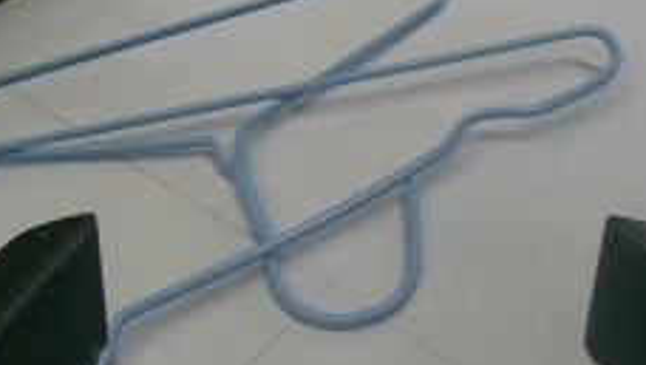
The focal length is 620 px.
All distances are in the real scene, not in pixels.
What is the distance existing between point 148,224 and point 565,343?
0.142 meters

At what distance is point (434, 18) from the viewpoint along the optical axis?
29.8 cm

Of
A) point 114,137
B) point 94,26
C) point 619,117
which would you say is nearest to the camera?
point 619,117

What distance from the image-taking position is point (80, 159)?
0.817ft

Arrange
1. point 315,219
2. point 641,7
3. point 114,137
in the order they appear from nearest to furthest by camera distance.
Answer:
1. point 315,219
2. point 114,137
3. point 641,7

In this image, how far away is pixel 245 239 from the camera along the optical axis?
0.212 metres

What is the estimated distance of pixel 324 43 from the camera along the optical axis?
0.292 m

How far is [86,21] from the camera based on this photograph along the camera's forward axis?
0.331 metres

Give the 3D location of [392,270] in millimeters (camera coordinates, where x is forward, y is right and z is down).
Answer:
(196, 22, 28)

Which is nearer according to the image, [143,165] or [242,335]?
[242,335]

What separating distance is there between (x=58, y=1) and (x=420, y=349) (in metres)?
0.293

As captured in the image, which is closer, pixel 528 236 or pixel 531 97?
pixel 528 236

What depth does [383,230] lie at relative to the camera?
208 mm

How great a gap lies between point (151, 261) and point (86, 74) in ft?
0.426

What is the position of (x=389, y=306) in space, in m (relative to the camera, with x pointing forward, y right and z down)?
(0.185, 0.020, 0.038)

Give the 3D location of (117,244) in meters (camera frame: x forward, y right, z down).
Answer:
(0.214, -0.073, 0.022)

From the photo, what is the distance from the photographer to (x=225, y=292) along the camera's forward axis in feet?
0.641

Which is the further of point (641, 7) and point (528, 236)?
point (641, 7)

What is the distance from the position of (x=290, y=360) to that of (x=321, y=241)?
45mm

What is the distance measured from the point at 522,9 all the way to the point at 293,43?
0.352 ft

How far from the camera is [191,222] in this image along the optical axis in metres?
0.218

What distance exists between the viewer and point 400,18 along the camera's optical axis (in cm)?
30.1

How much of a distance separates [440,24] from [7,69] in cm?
21.5
